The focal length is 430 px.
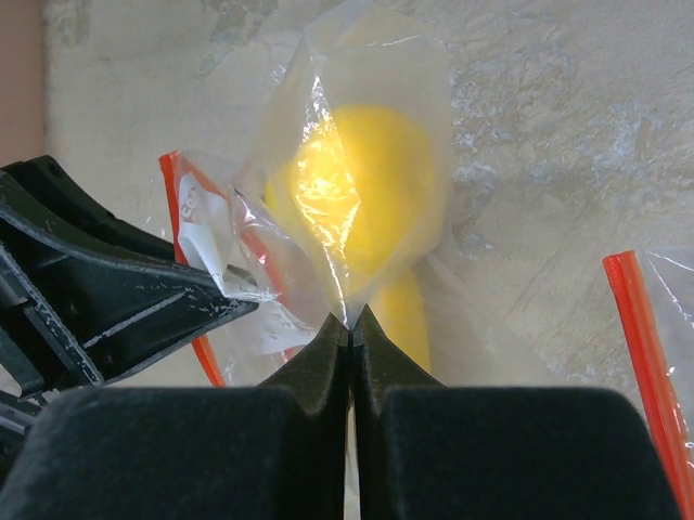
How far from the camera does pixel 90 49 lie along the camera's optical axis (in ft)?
1.316

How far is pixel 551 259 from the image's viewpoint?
251 millimetres

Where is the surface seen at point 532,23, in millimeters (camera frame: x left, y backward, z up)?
(-102, -239, 138)

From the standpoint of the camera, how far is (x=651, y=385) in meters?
0.163

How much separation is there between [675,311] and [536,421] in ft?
0.826

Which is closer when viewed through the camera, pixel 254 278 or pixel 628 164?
pixel 254 278

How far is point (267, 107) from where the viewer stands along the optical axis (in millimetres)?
322

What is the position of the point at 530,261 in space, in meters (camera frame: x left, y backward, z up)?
(-0.106, -0.256, 0.003)

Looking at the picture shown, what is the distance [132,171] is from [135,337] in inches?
9.91

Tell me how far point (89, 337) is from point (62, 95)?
1.180 feet

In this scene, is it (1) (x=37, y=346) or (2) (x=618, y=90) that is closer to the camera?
(1) (x=37, y=346)

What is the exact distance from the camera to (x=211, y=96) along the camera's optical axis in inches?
13.59

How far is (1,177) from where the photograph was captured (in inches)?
6.62

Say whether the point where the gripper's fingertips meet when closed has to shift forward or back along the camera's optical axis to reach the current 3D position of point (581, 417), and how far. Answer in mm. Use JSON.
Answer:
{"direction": "back", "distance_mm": 117}

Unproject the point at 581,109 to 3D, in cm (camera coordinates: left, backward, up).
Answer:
(-12.6, -23.4, 8.7)

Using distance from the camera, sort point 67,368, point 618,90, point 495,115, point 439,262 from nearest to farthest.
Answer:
point 67,368, point 618,90, point 495,115, point 439,262

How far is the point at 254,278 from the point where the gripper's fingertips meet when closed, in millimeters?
74

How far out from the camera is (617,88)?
22.6 centimetres

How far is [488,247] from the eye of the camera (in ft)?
0.872

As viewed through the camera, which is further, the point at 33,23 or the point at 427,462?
the point at 33,23

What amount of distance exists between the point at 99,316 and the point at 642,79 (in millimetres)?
296

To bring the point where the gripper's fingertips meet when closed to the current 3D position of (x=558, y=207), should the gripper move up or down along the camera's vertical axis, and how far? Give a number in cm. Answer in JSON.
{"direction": "up", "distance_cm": 5.0}

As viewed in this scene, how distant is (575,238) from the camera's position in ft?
0.800

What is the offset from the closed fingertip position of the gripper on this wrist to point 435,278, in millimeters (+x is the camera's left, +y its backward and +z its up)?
(-55, -134, 7)

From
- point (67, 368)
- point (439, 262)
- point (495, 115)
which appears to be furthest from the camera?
point (439, 262)

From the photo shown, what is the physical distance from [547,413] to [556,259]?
241 mm

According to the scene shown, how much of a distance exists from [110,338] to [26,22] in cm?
41.1
